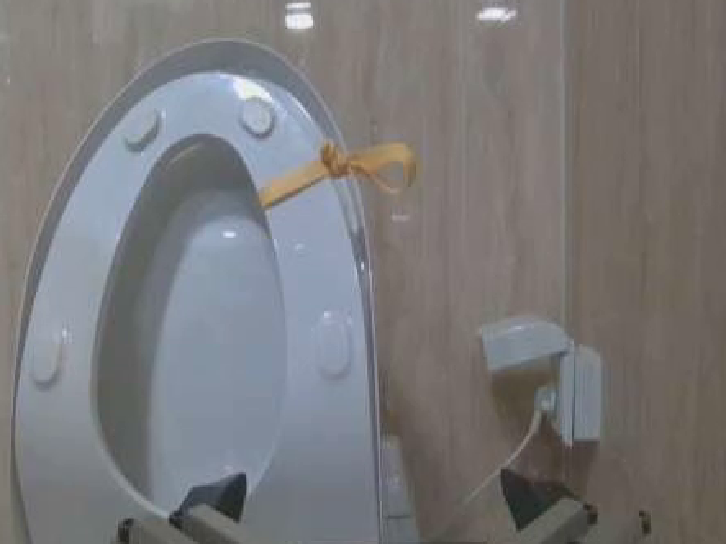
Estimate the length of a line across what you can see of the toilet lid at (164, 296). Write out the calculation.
Actual size ≈ 36.7 cm
Edges: (25, 303), (367, 287)
Size in the image = √((367 - 25)² + (303 - 287)²) = 342 px
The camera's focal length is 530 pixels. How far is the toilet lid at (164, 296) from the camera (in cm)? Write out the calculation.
Depth = focal length × actual size / size in the image = 530 × 36.7 / 342 = 56.9 cm
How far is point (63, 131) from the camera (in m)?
0.87
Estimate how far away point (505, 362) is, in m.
0.73
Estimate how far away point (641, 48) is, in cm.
57.1
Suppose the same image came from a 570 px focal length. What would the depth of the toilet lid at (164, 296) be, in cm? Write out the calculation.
Depth = focal length × actual size / size in the image = 570 × 36.7 / 342 = 61.2 cm
